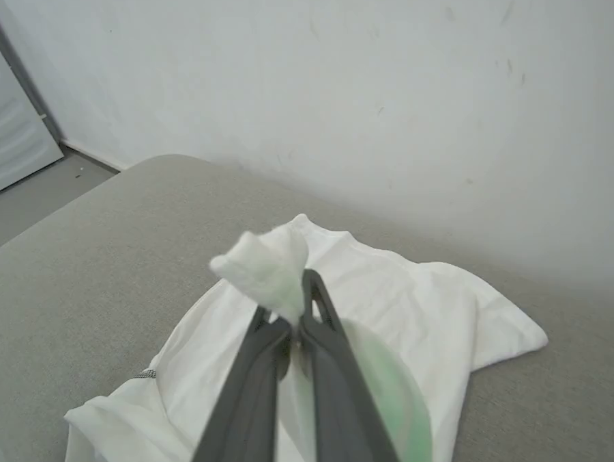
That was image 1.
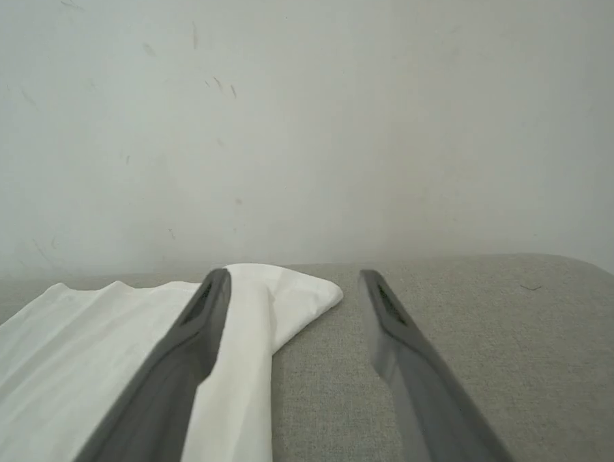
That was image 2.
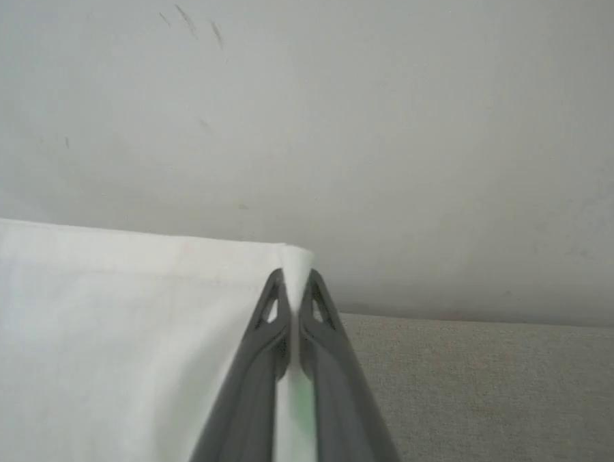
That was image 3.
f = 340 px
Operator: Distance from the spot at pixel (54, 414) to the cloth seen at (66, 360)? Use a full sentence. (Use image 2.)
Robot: Measured point to point, the cloth seen at (66, 360) and the spot at pixel (54, 414) are 6 centimetres apart.
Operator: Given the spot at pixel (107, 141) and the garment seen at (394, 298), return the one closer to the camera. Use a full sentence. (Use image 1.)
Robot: Between the spot at pixel (107, 141) and the garment seen at (394, 298), the one closer to the camera is the garment seen at (394, 298).
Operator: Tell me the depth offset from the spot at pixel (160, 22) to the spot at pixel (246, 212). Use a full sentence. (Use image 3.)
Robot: The camera's distance to the spot at pixel (246, 212) is greater than its distance to the spot at pixel (160, 22) by 12 centimetres.
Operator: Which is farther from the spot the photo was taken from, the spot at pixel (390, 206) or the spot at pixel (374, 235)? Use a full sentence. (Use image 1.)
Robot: Of the spot at pixel (390, 206) and the spot at pixel (374, 235), the more remote from the camera is the spot at pixel (390, 206).
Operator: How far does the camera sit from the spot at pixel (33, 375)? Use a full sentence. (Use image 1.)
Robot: The spot at pixel (33, 375) lies at roughly 37 centimetres from the camera.
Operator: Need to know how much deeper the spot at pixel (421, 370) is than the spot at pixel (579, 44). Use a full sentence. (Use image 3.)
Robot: Relative to the spot at pixel (579, 44), the spot at pixel (421, 370) is further back by 7 centimetres.
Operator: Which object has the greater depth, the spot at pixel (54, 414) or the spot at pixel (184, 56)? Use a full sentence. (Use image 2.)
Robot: Out of the spot at pixel (54, 414) and the spot at pixel (184, 56), the one further from the camera is the spot at pixel (184, 56).
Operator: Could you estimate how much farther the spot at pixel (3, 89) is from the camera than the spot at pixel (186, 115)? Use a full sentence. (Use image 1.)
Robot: With the spot at pixel (186, 115) set to zero depth, the spot at pixel (3, 89) sits at 73 centimetres.
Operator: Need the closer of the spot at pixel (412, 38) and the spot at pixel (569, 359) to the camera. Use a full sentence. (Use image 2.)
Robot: Of the spot at pixel (412, 38) and the spot at pixel (569, 359), the lower depth value goes to the spot at pixel (569, 359).
